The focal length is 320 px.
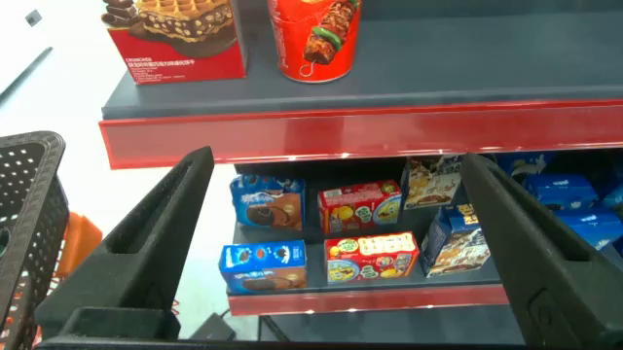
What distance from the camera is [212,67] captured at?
26.2cm

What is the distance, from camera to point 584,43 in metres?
0.303

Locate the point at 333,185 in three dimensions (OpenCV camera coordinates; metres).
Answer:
(0.044, 0.013, 0.640)

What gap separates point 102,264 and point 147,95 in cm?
22.3

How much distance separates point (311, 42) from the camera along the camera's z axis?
238mm

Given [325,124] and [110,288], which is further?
[325,124]

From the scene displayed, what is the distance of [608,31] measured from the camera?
0.318 m

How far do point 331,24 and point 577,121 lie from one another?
7.96 inches

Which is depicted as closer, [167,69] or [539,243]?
[539,243]

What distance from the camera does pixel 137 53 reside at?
0.814 feet

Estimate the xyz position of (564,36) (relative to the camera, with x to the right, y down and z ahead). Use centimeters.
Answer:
(25.1, -14.2, 31.3)

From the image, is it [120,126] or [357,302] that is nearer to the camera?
[120,126]

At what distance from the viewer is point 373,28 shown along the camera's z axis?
12.81 inches

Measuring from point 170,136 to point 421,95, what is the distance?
199mm

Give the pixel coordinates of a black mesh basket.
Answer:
(28,224)

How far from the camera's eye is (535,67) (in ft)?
0.876

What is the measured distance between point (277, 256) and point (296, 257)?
0.030 meters

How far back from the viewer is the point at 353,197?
0.578 metres
